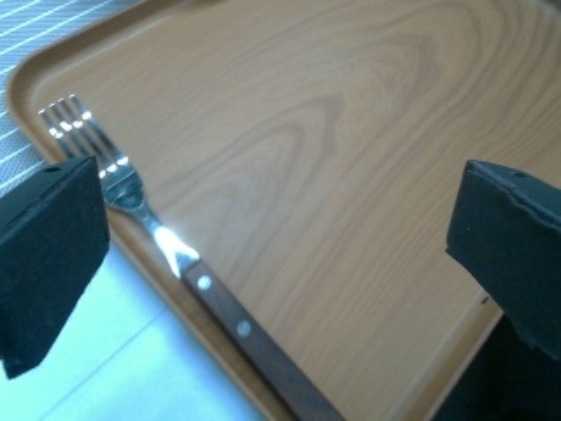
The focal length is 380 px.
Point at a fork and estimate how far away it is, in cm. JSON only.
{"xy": [76, 130], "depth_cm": 20.2}
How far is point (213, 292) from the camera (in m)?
0.175
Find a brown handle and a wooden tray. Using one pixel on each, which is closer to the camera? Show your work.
Brown handle: pixel (300, 395), depth ≈ 16.3 cm
Wooden tray: pixel (300, 113), depth ≈ 22.7 cm
Depths: 16.3 < 22.7
Closer to the camera: brown handle
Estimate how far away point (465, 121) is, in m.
0.243
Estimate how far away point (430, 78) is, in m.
0.254
